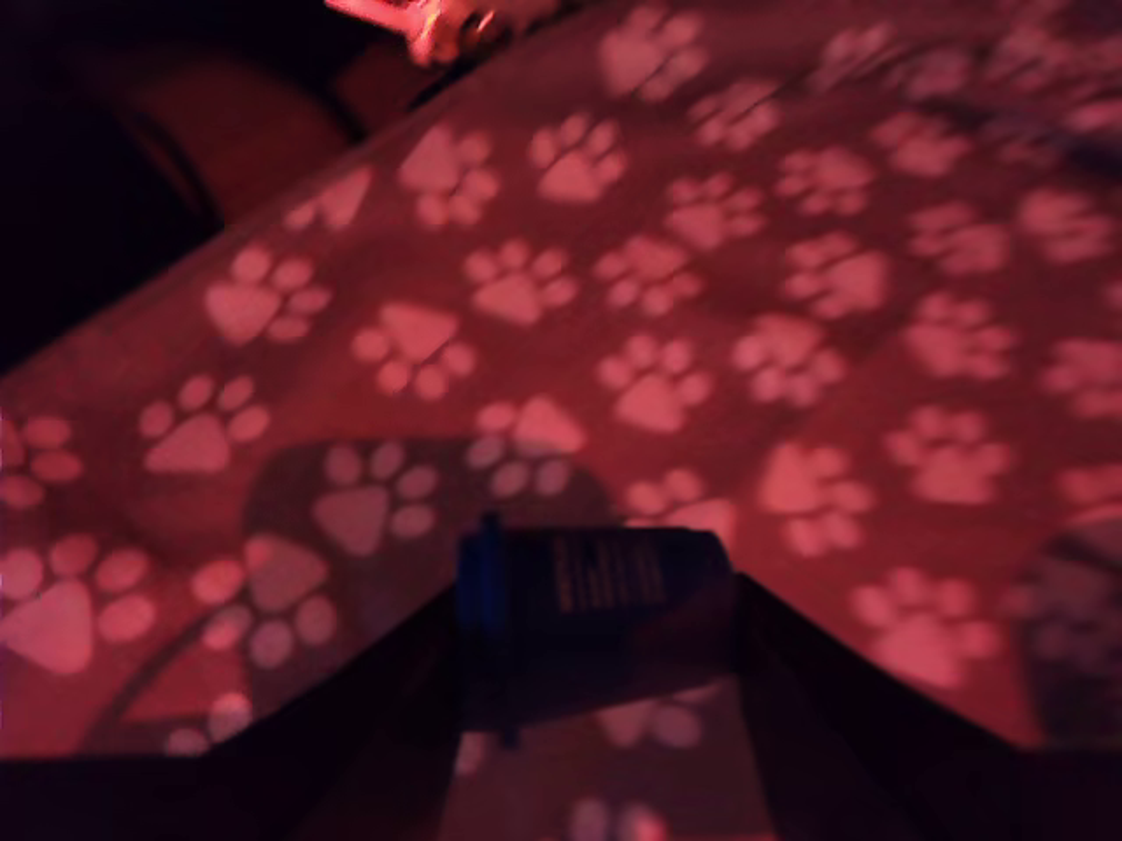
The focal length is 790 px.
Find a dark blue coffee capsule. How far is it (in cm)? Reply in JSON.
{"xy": [586, 621], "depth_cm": 11.0}
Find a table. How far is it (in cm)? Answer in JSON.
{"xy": [738, 316], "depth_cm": 25.0}
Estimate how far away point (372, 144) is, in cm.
24.3
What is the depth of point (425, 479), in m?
0.217
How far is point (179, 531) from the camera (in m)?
0.193
